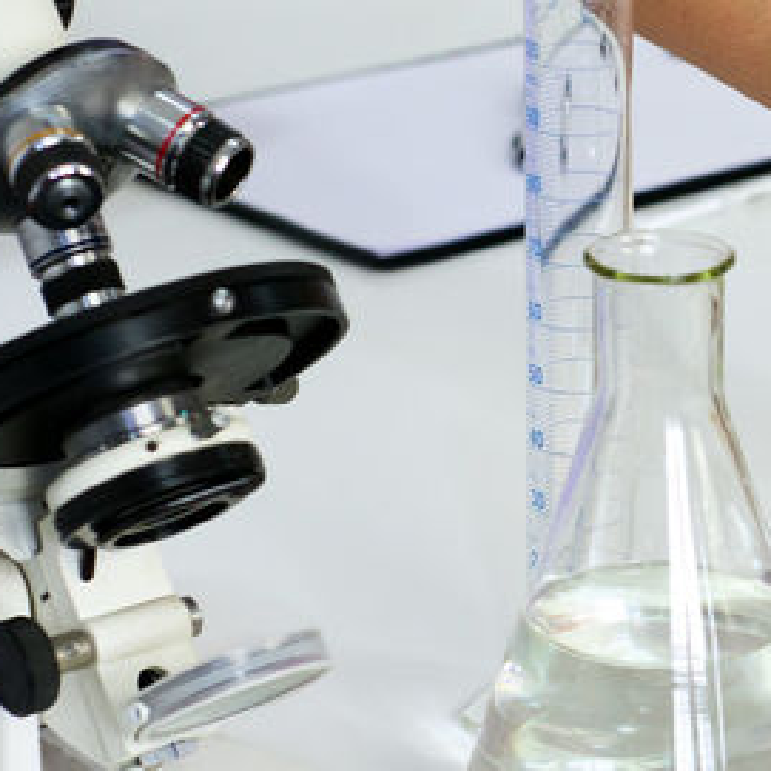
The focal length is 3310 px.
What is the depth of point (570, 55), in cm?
107.5
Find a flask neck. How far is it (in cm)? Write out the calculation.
Location: (661, 339)
Endpoints: (598, 331), (721, 345)
Apparent span = sqrt((721 - 598)**2 + (345 - 331)**2) = 124 px
Physical span ~ 3.5 cm
Distance = focal length * physical span / apparent span = 3310 * 3.5 / 124 = 93.4 cm
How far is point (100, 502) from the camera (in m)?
0.901
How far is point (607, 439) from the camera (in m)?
0.948
